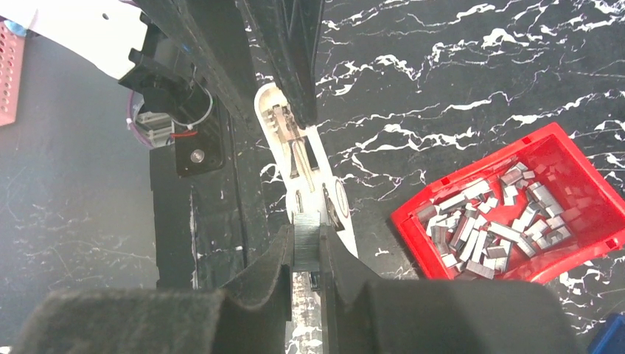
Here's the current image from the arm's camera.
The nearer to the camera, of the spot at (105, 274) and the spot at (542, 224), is the spot at (542, 224).
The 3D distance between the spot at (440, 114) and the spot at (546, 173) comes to 137 mm.
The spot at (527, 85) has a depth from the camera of 406 mm.
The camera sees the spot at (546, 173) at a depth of 345 mm.
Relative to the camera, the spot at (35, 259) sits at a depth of 449 mm.
